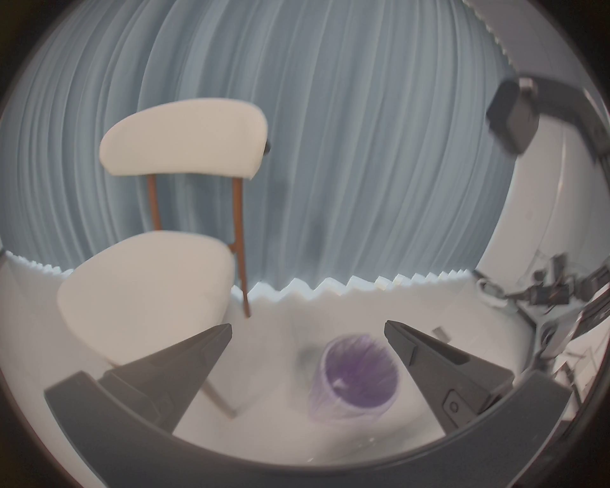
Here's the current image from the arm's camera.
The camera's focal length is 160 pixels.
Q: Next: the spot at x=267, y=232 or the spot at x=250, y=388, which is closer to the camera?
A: the spot at x=250, y=388
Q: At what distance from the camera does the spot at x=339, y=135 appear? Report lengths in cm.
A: 55.9 centimeters
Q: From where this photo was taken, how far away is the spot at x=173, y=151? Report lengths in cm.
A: 31.6 centimeters
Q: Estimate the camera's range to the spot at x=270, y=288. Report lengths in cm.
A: 81.4 centimeters
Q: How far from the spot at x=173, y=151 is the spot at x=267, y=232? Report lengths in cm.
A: 46.0 centimeters
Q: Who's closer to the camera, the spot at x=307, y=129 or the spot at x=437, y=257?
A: the spot at x=307, y=129
